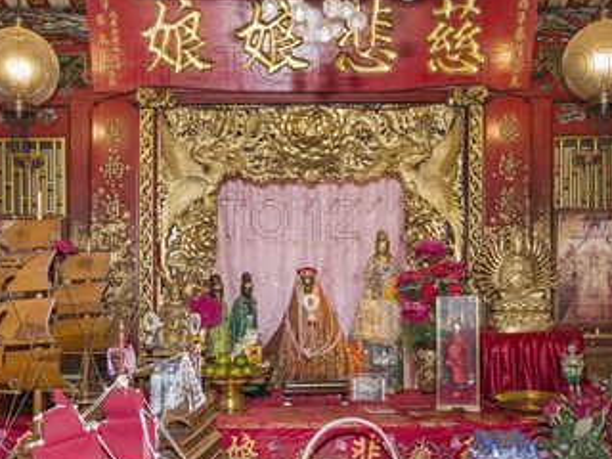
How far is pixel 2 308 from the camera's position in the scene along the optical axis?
246cm

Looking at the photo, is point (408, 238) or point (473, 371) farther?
point (408, 238)

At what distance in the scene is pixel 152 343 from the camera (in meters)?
4.81

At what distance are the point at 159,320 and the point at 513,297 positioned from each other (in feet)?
8.94

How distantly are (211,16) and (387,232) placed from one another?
234 cm

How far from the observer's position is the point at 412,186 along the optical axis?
578cm

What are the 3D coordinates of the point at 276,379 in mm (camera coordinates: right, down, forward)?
(-239, 1201, 5243)

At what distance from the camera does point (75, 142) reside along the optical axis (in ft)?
18.6

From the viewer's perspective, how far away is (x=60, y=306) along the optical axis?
10.5ft

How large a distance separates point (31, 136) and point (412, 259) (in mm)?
3428

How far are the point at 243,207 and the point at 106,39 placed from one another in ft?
6.06

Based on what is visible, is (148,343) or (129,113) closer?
(148,343)

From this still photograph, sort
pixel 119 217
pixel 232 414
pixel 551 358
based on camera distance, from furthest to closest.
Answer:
pixel 119 217 → pixel 551 358 → pixel 232 414

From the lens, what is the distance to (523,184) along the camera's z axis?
5.73 metres

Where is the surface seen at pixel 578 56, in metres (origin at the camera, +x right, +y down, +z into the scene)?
(1.91, -1.20, 4.82)

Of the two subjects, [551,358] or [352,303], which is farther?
[352,303]

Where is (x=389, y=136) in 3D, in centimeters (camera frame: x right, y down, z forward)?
(71, -79, 581)

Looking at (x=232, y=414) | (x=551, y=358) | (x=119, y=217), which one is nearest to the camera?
(x=232, y=414)

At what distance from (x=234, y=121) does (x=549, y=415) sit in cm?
382

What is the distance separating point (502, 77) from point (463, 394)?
2769 millimetres

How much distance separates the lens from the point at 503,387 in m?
4.59

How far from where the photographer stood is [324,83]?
5.63m

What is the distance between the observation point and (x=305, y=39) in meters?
5.52
